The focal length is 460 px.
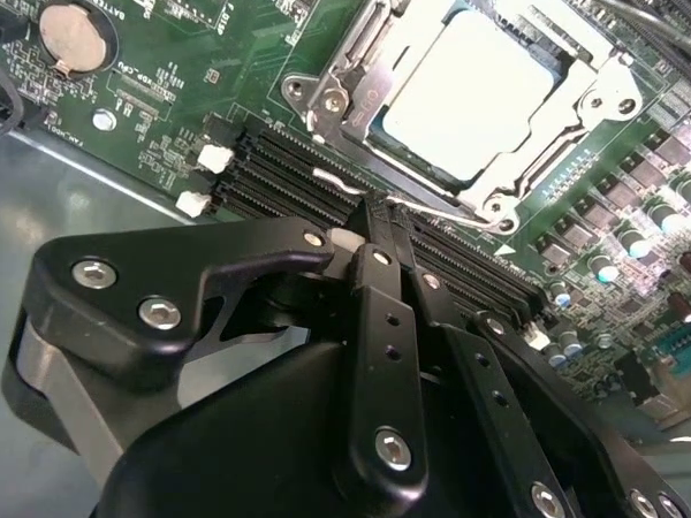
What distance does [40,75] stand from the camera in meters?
0.151

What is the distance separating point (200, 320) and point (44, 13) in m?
0.124

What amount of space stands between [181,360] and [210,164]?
94mm

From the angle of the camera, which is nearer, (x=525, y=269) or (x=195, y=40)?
(x=195, y=40)

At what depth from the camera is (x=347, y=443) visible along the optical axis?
62 millimetres

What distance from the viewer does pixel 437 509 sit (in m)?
0.065

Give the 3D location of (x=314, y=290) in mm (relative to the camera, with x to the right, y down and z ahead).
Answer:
(-7, 8, 110)

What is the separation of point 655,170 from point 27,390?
0.184m

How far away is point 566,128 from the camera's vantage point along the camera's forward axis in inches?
5.91

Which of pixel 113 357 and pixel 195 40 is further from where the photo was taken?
pixel 195 40

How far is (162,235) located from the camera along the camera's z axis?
0.280 ft

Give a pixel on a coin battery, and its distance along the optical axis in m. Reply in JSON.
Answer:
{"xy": [71, 36], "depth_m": 0.138}

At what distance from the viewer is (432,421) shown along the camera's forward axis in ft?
0.265

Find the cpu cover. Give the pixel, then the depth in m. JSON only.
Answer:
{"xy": [597, 91], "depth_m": 0.140}

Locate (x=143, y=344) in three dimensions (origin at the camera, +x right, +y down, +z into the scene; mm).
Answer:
(-28, 12, 64)

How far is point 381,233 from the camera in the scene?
135 millimetres

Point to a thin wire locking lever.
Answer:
[327, 176]

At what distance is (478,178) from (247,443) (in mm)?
125

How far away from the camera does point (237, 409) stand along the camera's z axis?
0.066 m

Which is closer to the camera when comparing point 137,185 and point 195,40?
point 195,40
